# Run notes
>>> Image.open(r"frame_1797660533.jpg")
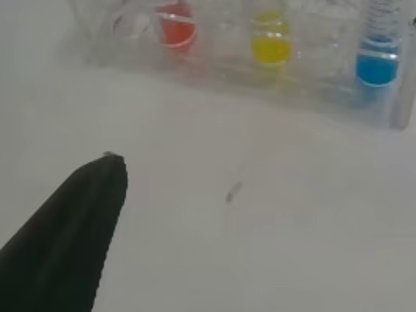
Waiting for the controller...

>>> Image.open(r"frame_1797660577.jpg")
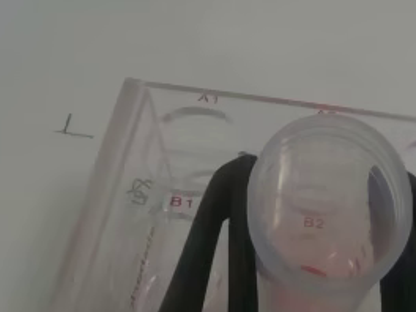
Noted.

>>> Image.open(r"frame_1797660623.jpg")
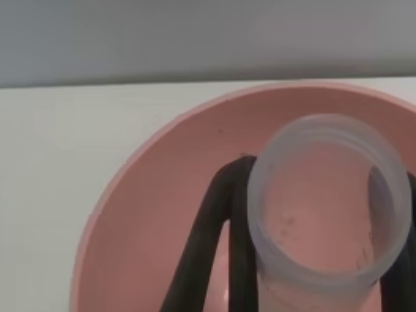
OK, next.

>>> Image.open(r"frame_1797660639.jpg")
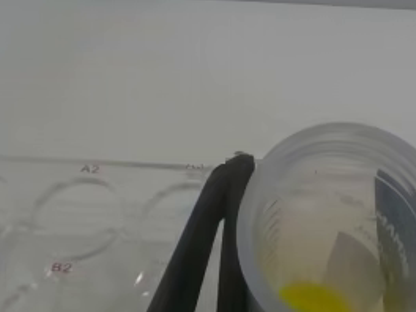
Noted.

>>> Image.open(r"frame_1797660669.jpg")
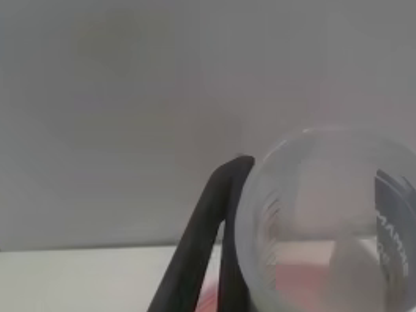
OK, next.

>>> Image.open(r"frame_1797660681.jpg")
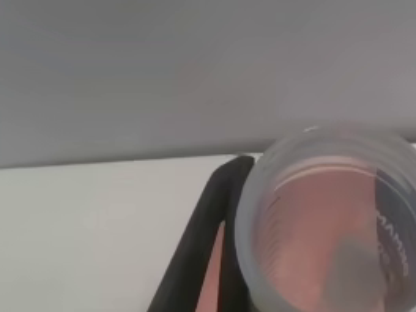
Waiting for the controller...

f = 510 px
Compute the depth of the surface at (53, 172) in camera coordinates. 0.292 m
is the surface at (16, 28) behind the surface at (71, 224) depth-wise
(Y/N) N
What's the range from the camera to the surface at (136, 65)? 0.235 m
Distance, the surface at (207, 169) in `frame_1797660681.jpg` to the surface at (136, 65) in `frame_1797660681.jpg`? 0.074 m
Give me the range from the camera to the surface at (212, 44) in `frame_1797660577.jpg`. 0.265 m
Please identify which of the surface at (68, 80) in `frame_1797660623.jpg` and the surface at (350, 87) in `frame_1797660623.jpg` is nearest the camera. the surface at (350, 87) in `frame_1797660623.jpg`
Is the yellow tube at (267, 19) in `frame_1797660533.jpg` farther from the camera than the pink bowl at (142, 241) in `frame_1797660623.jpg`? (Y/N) Y
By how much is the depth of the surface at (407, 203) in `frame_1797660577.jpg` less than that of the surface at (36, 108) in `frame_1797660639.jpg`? 0.193 m
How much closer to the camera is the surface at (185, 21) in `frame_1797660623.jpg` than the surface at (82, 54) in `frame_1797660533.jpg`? 0.174 m
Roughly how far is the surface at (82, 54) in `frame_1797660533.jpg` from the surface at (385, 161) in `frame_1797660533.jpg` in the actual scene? 0.252 m
